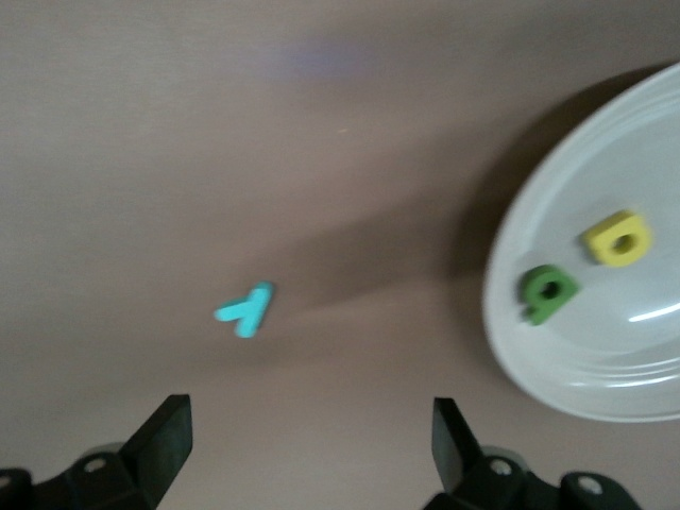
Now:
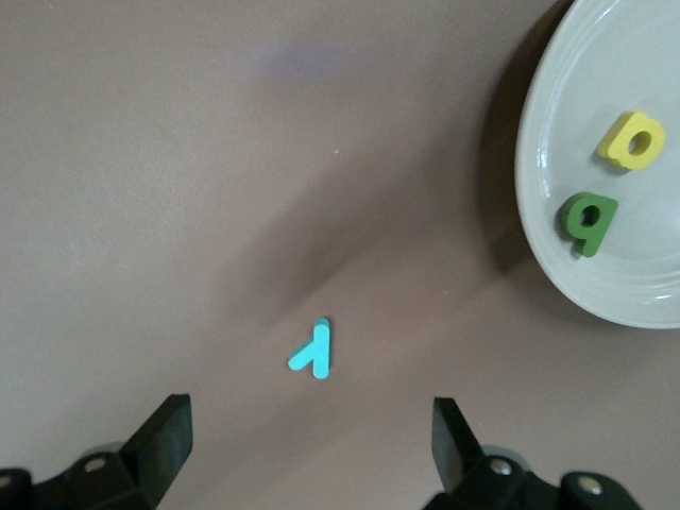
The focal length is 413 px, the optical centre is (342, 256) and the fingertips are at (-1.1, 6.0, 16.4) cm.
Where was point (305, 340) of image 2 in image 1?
[241, 297]
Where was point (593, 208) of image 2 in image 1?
[556, 284]
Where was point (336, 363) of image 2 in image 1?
[264, 329]
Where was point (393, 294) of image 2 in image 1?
[343, 287]
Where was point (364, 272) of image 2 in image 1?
[324, 256]
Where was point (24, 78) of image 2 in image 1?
out of view
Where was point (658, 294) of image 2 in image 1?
[575, 380]
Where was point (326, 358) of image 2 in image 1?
[256, 321]
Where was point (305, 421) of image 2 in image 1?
[213, 368]
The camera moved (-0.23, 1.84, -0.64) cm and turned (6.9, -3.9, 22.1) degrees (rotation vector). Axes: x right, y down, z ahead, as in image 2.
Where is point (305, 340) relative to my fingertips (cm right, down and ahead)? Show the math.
Same point in image 1: (241, 297)
Lens distortion: small
Corrected for the turn = (241, 297) rotated by (-6.9, 3.9, -22.1) degrees = (300, 376)
Parallax in y = 376 - 340 = 36 px
Pixels from centre = 376 - 256 = 120 px
Depth = (focal length × move down - pixels from centre × move ahead) / parallax = (413 × 1.84 - 120 × (-0.64)) / 36 = (759.92 - (-76.8)) / 36 = 836.72 / 36 = 23.2 cm
Right of the camera = (x - centre x) × depth / focal length = (305 - 342) × 23.2 / 413 = -2.1 cm
Down from the camera = (y - centre y) × depth / focal length = (340 - 256) × 23.2 / 413 = 4.7 cm
Offset = (right, down, depth) - fingertips = (-2.1, 4.7, 23.2) - (-1.1, 6.0, 16.4) = (-1.0, -1.3, 6.8) cm
Between the fingers? no
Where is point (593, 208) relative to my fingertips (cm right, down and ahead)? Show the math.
Same point in image 1: (556, 284)
Lens distortion: small
Corrected for the turn = (556, 284) rotated by (-6.9, 3.9, -22.1) degrees = (597, 243)
Parallax in y = 243 - 208 = 35 px
Pixels from centre = 243 - 256 = -13 px
Depth = (focal length × move down - pixels from centre × move ahead) / parallax = (413 × 1.84 - (-13) × (-0.64)) / 35 = (759.92 - 8.32) / 35 = 751.6 / 35 = 21.5 cm
Right of the camera = (x - centre x) × depth / focal length = (593 - 342) × 21.5 / 413 = 13.1 cm
Down from the camera = (y - centre y) × depth / focal length = (208 - 256) × 21.5 / 413 = -2.5 cm
Offset = (right, down, depth) - fingertips = (13.1, -2.5, 21.5) - (-1.1, 6.0, 16.4) = (14.2, -8.5, 5.1) cm
Between the fingers? no
